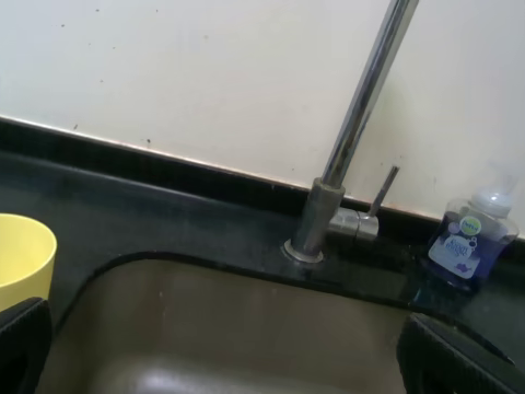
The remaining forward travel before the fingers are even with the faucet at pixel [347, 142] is 29.9 cm.
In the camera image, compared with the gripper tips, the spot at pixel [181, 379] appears lower.
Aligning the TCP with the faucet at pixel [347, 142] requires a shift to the right.
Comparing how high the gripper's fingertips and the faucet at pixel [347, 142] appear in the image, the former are lower.
